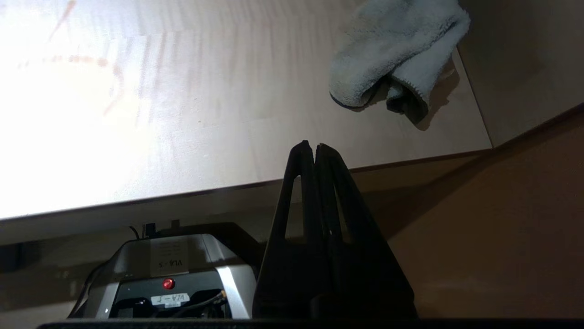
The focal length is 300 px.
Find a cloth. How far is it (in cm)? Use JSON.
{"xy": [397, 50], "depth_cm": 28.1}
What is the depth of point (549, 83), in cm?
24.1
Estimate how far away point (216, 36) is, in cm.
35.4
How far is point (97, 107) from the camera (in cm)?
32.9
